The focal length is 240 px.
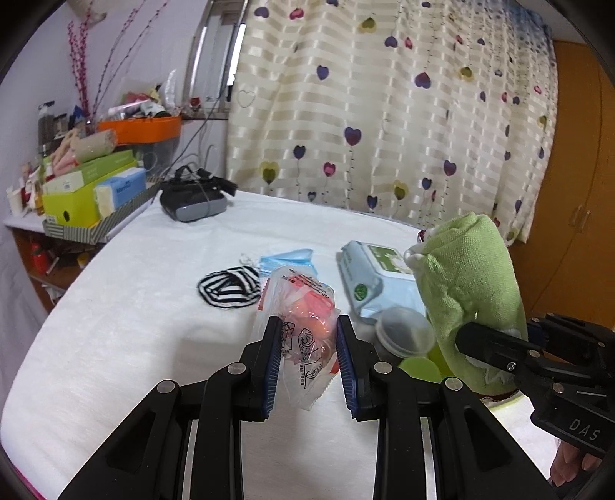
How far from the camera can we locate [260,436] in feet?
0.539

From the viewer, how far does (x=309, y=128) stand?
2.104ft

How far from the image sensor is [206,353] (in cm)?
22.3

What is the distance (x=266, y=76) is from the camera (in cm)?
49.5

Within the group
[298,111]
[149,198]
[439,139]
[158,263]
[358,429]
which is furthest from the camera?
[439,139]

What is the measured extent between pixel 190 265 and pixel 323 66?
662 mm

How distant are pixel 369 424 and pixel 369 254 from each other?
22.9 cm

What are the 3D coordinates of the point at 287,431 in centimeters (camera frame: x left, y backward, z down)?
(1.8, -17.3, 15.4)

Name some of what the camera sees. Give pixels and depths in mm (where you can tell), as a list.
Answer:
- dark headset (191, 200): 415 mm
- heart-patterned curtain (384, 115): 596 mm
- white-covered desk (127, 346): 195 mm
- blue face mask (286, 259)

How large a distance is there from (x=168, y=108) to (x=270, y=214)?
0.560 metres

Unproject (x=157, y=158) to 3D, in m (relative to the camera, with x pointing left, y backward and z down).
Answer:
(0.498, -0.622, -0.341)

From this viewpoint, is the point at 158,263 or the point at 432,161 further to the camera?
the point at 432,161

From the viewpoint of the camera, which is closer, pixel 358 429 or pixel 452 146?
pixel 358 429

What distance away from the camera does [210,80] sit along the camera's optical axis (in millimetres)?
639

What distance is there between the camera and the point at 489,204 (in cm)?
80.8

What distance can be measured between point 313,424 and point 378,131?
747mm

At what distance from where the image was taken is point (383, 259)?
32.1cm

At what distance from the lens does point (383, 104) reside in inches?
22.86
